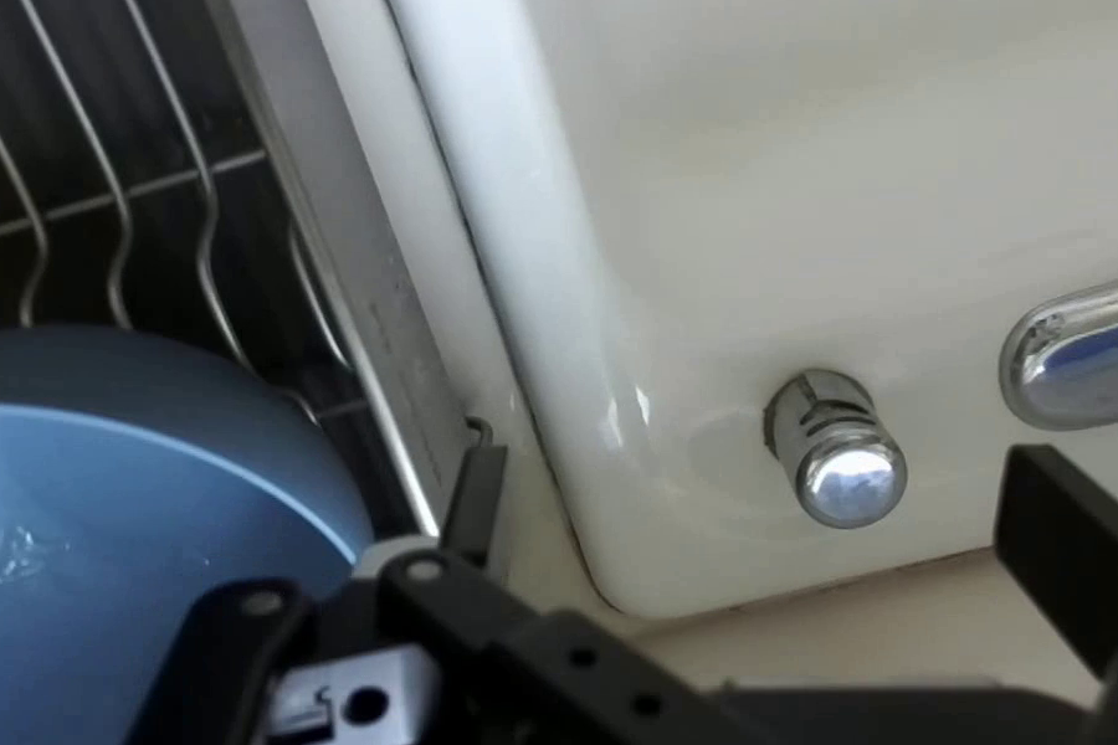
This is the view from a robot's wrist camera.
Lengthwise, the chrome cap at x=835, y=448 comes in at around 2.5 inches.
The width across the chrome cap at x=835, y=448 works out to 1.5 inches.
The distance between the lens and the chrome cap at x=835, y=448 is 12.7 inches.
